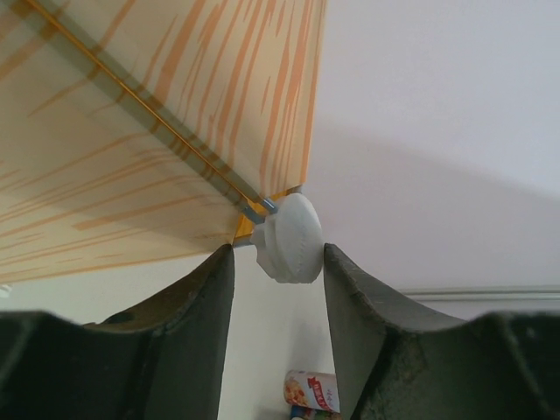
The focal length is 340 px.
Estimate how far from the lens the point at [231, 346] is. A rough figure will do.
It's roughly 22 in from the lens.
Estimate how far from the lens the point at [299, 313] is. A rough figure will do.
It's roughly 31 in from the lens.
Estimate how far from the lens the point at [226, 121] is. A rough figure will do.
It's roughly 5 in from the lens.
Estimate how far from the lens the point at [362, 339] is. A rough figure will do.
It's roughly 3 in from the lens.
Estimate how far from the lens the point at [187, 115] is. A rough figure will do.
It's roughly 4 in from the lens.
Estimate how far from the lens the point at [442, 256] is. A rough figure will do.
It's roughly 32 in from the lens.
